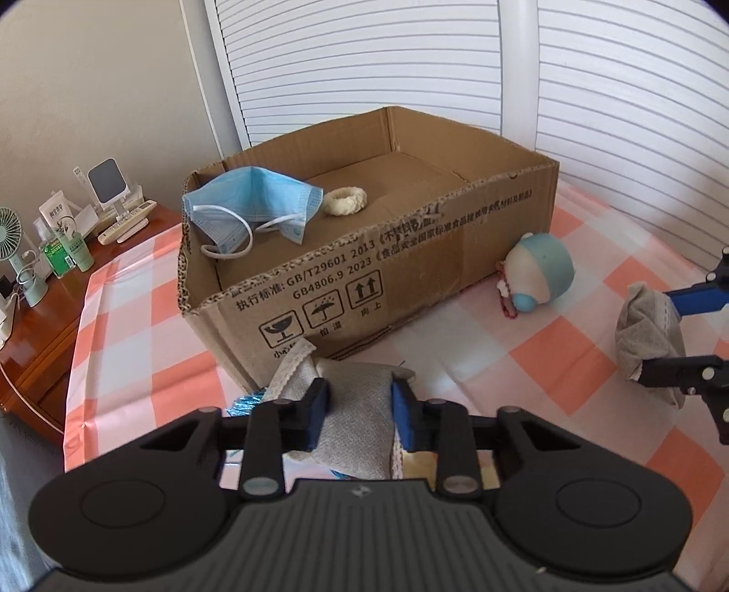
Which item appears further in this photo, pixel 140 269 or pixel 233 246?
pixel 140 269

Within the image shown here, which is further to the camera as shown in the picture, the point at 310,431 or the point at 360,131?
the point at 360,131

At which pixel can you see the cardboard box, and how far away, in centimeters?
(410, 255), 18.0 centimeters

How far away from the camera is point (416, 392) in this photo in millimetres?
184

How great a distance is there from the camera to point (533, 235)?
206 mm

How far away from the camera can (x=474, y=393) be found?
0.582 ft

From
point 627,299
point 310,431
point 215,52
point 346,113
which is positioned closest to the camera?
point 310,431

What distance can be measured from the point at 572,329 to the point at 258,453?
0.21 metres

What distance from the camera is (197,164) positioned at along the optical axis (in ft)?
2.71

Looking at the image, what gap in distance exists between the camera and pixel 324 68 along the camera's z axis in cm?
54.4

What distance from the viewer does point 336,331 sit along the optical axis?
18.9cm

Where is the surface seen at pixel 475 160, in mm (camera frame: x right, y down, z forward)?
(105, -133, 277)

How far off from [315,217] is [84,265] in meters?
0.49

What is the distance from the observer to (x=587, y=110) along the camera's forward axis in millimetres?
296

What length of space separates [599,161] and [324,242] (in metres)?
0.37

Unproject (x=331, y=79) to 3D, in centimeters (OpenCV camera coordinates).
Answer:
(-5.8, -44.3, 55.5)

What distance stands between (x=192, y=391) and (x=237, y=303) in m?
0.10

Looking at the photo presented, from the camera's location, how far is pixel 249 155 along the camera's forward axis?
329 millimetres
